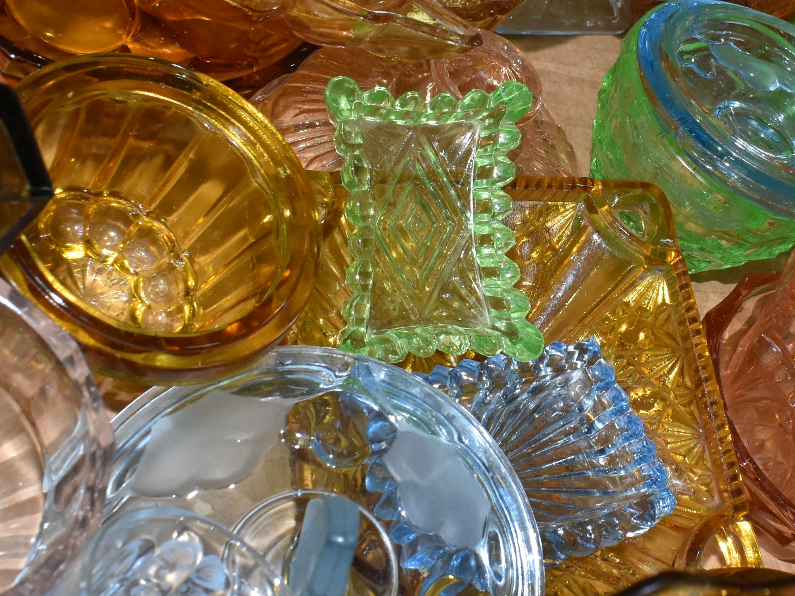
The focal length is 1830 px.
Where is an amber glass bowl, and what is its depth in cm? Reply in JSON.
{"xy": [162, 219], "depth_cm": 52.8}
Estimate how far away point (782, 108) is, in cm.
62.7
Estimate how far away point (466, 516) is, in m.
0.504
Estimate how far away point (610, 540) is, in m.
0.548
